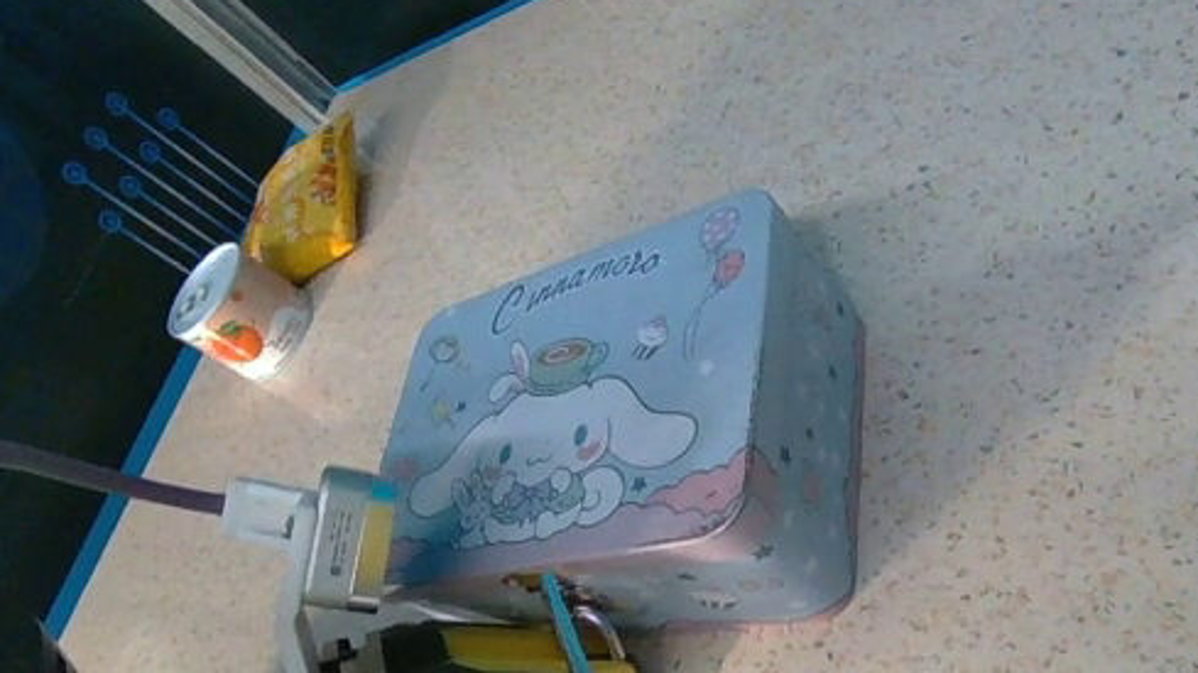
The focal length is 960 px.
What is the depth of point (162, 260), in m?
0.819
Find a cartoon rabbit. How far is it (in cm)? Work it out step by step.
Location: (532, 456)
Edge pixels: (497, 541), (614, 378)
Size in pixels = √((614 − 497)² + (541 − 378)²) = 201 px
Real size ≈ 6.4 cm
Depth = focal length × real size ÷ size in pixels = 960 × 6.4 ÷ 201 = 30.6 cm
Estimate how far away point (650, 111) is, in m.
0.525
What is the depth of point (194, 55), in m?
0.842
